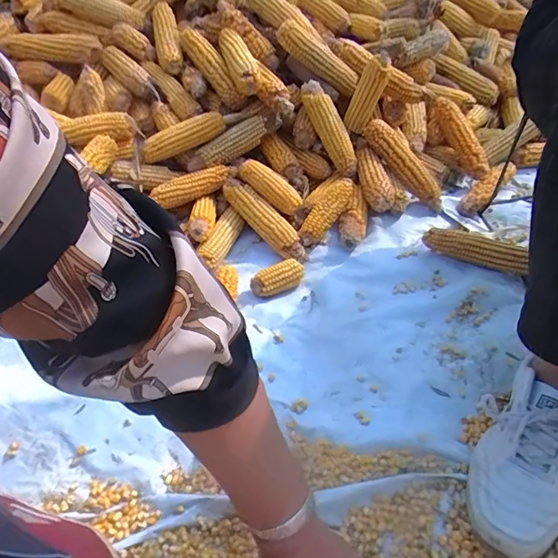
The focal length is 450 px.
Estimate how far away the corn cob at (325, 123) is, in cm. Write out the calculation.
Endpoints: (306, 83), (353, 175)
Actual size ≈ 19.4 cm
Size in pixels = √((353 − 306)² + (175 − 83)²) = 103 px
Depth = focal length × actual size ÷ size in pixels = 450 × 19.4 ÷ 103 = 84.8 cm
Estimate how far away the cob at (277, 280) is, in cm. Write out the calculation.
Endpoints: (251, 290), (304, 267)
Actual size ≈ 9.5 cm
Size in pixels = √((304 − 251)² + (290 − 267)²) = 58 px
Depth = focal length × actual size ÷ size in pixels = 450 × 9.5 ÷ 58 = 73.7 cm
